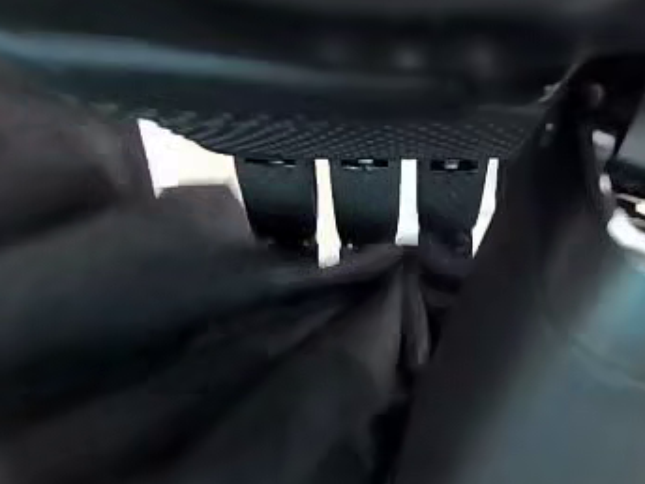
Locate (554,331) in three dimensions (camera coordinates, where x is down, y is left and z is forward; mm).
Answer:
(9, -24, 55)

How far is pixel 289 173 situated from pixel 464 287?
1.86 inches

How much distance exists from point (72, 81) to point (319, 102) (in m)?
0.027

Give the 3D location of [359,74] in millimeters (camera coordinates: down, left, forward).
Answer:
(-18, -4, 61)

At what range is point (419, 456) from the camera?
0.257 feet

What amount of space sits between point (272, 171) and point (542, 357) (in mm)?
67

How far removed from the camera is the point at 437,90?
2.52 inches

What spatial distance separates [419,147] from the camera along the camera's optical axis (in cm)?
8.9

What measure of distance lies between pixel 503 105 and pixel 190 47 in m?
0.036

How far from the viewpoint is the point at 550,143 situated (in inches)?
2.46

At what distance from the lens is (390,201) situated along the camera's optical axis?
0.115m

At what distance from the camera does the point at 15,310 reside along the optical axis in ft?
0.444

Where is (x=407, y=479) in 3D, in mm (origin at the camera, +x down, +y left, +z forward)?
(35, -13, 81)

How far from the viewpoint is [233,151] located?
9.4 centimetres

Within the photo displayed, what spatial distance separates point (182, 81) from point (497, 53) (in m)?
0.034

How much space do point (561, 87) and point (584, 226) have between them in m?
0.018

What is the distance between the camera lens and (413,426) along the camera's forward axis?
3.22 inches

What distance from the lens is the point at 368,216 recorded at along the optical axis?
0.119 meters
